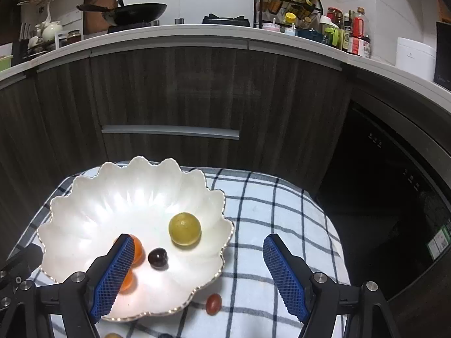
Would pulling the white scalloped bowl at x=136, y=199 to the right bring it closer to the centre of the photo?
yes

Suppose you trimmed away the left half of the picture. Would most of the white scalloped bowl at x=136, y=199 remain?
no

